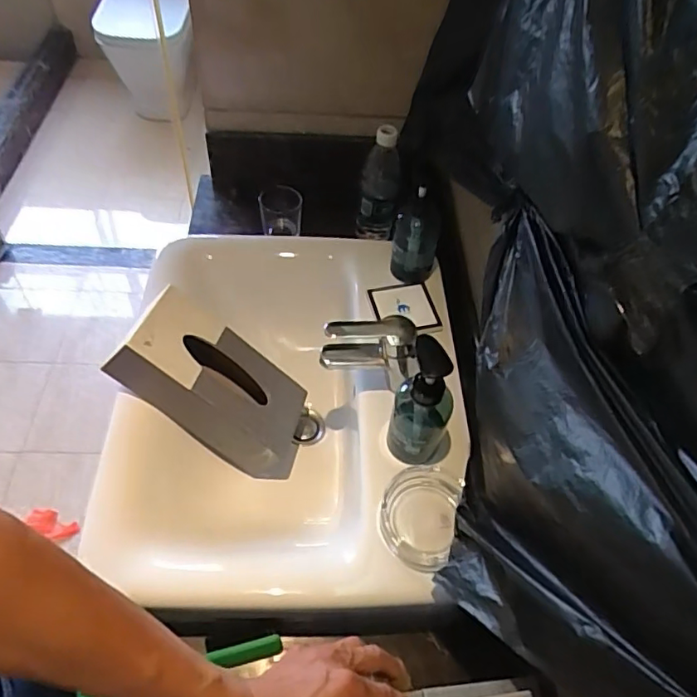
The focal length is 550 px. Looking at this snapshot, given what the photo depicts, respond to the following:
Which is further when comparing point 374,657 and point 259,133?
point 259,133

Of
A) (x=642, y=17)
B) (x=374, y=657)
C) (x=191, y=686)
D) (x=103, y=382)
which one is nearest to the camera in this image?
(x=642, y=17)

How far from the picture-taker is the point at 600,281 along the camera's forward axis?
356 mm

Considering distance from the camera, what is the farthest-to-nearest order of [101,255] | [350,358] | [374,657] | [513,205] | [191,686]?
1. [101,255]
2. [350,358]
3. [513,205]
4. [374,657]
5. [191,686]

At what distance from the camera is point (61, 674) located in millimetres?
345

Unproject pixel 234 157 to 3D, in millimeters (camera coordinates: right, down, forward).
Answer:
(-222, -373, 1082)

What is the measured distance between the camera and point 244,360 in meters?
0.748

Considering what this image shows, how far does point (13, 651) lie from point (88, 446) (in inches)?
50.10

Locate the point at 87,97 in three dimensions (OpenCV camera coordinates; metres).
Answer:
(-1.138, -1.095, 2.420)

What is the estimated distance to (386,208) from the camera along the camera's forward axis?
0.946m

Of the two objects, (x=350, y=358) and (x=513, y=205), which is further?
(x=350, y=358)

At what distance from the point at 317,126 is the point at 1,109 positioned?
1906mm

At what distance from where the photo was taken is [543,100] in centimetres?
40.9

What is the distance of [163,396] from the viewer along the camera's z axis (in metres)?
0.674

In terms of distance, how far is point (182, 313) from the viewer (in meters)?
0.691

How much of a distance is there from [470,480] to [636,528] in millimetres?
249

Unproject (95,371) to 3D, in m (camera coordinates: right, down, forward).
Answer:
(-0.722, 0.065, 1.585)

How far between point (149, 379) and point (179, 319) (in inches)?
3.21

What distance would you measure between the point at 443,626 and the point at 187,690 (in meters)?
0.359

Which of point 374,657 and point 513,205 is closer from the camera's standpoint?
point 374,657

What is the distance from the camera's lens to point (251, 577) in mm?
595

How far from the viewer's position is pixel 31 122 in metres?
2.260

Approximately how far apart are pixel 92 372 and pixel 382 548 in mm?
1249
